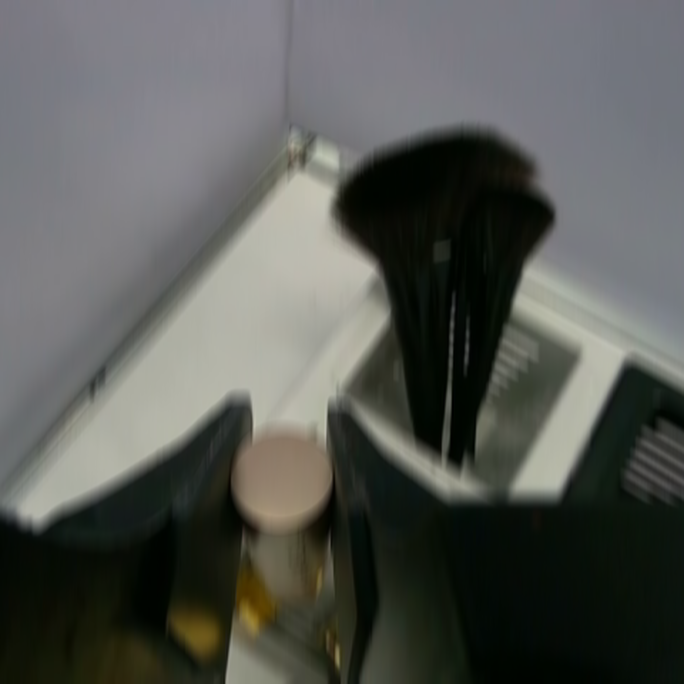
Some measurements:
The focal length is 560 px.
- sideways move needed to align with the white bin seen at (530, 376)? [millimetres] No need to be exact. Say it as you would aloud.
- Right: one hundred nine millimetres
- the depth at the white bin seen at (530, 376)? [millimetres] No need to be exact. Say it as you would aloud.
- Two hundred sixty-three millimetres
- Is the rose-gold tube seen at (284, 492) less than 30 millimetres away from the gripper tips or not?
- No
